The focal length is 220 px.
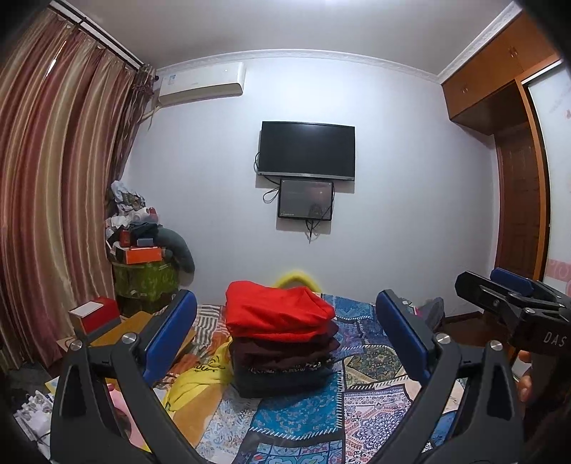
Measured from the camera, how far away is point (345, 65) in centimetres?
156.3

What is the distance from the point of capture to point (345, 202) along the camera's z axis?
1.656 m

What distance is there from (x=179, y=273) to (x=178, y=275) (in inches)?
0.98

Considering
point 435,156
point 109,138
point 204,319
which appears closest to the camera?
point 204,319

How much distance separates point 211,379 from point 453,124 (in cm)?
262.3

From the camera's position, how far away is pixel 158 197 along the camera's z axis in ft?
5.649

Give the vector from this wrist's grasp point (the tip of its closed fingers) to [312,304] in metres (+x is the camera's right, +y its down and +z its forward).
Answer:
(0.066, 0.149, 0.387)

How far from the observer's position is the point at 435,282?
1666mm

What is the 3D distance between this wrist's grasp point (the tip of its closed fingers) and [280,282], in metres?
1.619

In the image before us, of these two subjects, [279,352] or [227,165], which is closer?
[279,352]

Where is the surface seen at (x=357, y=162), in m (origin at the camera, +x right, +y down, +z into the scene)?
(0.564, -0.538, 1.626)

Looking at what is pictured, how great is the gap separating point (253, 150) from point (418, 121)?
1523 millimetres

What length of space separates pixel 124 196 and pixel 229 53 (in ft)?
5.507

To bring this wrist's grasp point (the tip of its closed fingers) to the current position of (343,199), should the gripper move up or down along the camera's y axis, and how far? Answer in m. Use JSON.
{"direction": "up", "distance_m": 0.274}

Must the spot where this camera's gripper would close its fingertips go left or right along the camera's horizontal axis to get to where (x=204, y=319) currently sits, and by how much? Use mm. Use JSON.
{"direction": "left", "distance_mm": 436}

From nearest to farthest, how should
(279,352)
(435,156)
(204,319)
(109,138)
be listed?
(279,352) → (204,319) → (109,138) → (435,156)

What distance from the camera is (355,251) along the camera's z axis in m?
1.682

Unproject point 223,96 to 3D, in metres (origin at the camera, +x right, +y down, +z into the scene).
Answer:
(-0.554, -1.195, 1.639)

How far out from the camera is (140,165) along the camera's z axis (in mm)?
1711

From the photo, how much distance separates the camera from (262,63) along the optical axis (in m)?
1.593

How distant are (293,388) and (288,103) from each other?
1.866 meters

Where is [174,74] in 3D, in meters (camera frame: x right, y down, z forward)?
(-1.052, -1.468, 1.484)

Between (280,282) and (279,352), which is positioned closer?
(279,352)

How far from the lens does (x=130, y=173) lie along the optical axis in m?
1.719

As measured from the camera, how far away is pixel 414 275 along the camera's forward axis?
65.82 inches

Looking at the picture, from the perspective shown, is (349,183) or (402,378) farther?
(349,183)

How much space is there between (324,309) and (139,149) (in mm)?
2193
